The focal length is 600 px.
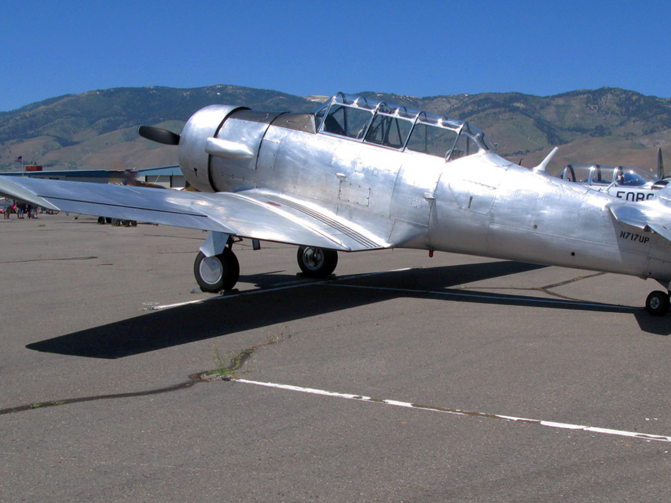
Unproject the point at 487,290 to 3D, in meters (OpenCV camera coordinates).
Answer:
(2.63, 0.67, 10.21)

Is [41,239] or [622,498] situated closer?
[622,498]

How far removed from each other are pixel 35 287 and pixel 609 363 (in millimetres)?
8828

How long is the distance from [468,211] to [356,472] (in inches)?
236

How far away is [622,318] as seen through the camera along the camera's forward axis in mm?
7826

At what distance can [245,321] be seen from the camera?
773cm

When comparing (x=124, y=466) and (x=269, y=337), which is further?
(x=269, y=337)

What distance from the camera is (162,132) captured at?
45.8 ft

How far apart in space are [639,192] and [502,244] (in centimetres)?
873

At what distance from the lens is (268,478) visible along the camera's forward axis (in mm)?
3381

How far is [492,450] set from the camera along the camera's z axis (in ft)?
12.3

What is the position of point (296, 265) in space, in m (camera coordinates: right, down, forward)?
(-0.89, 0.31, 13.65)

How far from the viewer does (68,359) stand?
593 centimetres

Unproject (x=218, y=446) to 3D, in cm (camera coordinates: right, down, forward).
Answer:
(-73, 123, 383)

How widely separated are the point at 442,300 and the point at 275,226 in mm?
2804

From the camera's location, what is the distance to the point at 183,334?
6.96 m

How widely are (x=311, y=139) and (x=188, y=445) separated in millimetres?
7560

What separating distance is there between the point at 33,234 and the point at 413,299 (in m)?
19.2

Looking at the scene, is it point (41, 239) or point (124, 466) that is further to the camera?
point (41, 239)

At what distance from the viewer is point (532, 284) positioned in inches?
429

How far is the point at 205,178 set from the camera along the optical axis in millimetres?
11969

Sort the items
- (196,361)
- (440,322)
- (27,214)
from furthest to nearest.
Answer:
(27,214) > (440,322) > (196,361)

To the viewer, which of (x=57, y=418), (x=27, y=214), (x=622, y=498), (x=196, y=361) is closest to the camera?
(x=622, y=498)
